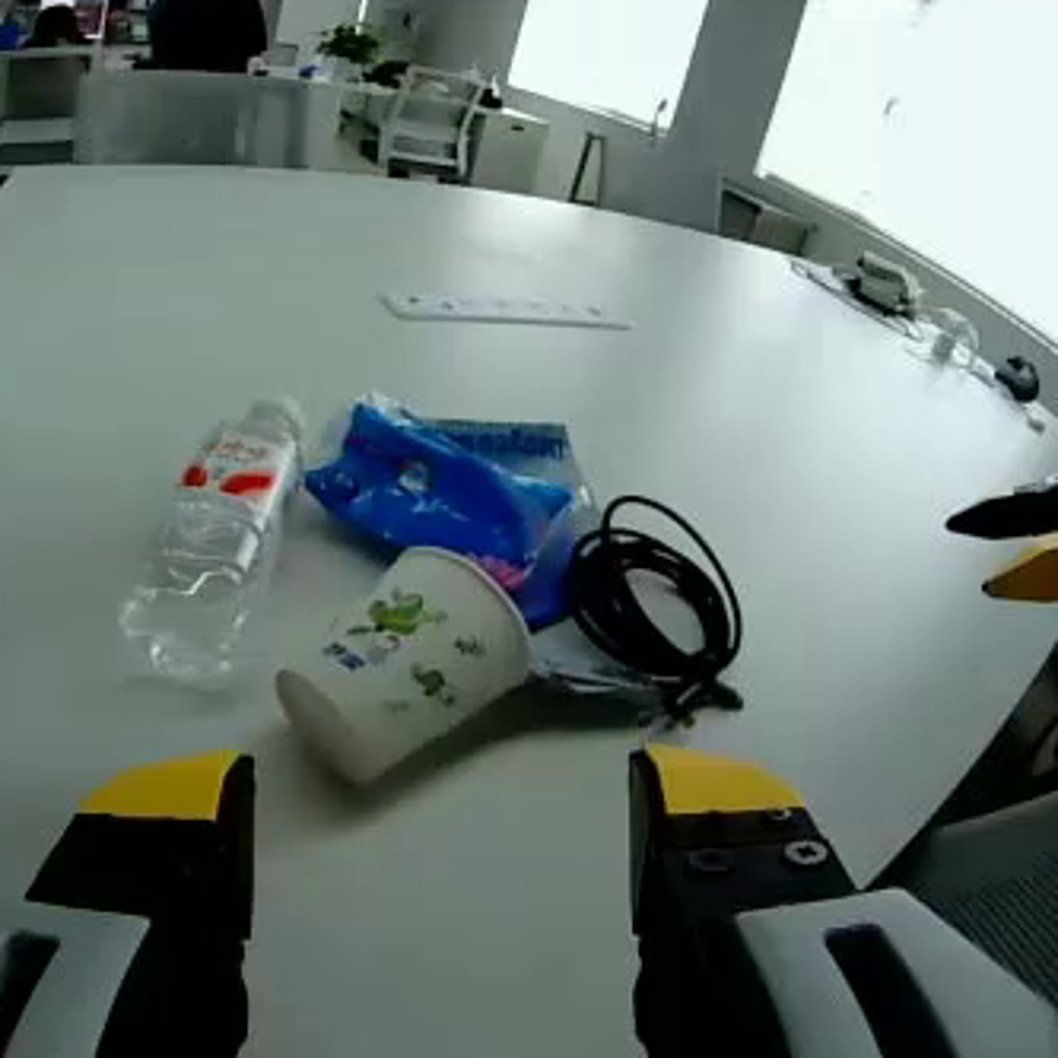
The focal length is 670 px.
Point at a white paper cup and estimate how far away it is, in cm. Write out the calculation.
Position in the image: (433, 643)
Endpoints: (351, 608), (457, 722)
Size in pixels = √((457 - 351)² + (722 - 608)²) = 156 px
Physical size ≈ 5.7 cm
Distance from the camera = focal length · physical size / size in pixels = 670 · 5.7 / 156 = 24.5 cm
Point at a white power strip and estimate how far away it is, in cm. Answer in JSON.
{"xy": [417, 309], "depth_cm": 62.2}
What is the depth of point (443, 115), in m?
3.198
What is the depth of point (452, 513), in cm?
34.8
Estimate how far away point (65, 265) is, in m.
0.558
